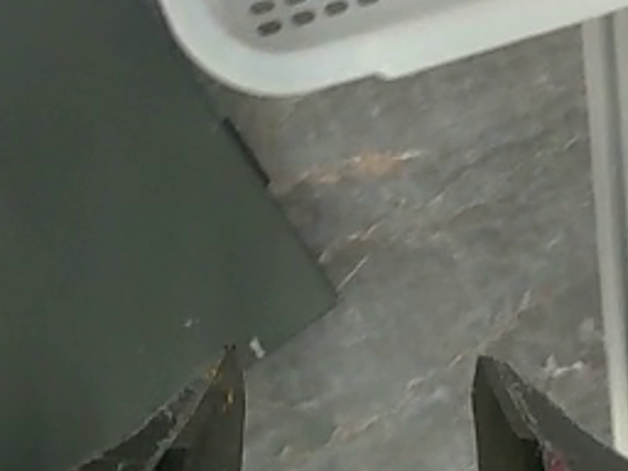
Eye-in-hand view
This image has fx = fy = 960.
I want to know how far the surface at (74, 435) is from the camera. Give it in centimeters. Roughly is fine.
36 cm.
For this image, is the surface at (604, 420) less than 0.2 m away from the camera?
No
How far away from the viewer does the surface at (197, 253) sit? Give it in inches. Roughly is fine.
The depth is 15 in.
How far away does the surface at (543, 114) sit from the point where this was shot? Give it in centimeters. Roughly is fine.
Looks like 45 cm.
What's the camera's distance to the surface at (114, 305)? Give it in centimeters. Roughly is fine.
36 cm, roughly.
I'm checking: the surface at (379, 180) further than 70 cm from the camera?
No
